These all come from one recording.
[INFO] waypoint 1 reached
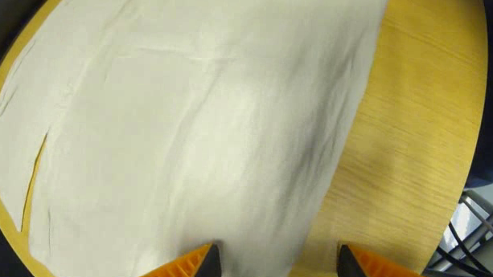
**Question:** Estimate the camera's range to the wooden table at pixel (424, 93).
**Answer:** 5.8 in

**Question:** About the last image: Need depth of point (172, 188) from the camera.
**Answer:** 6.9 in

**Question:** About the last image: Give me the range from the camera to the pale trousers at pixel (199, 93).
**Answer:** 7.2 in

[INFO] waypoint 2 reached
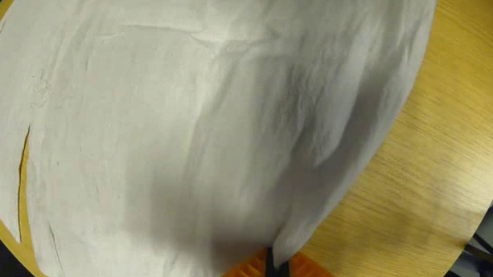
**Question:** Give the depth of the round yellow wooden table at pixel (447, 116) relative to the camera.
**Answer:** 4.6 in

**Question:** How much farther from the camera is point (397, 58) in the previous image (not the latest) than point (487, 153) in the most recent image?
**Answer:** 1.7 in

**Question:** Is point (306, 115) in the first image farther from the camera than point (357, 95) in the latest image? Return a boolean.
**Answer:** true

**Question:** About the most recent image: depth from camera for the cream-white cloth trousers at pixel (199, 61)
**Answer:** 5.5 in

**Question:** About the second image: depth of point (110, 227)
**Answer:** 6.4 in

